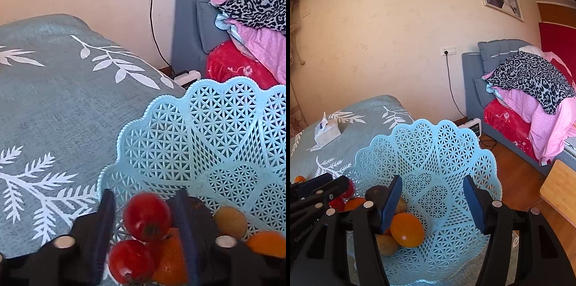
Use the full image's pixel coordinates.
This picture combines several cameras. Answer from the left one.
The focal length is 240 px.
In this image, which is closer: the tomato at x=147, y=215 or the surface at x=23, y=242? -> the tomato at x=147, y=215
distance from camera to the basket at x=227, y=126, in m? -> ~0.221 meters
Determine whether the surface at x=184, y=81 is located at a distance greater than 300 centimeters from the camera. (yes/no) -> no
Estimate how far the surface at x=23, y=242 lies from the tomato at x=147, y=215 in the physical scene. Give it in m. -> ~0.127 meters
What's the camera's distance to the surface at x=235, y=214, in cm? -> ~16.6 centimeters
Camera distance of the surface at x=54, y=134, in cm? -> ~25.5 centimeters
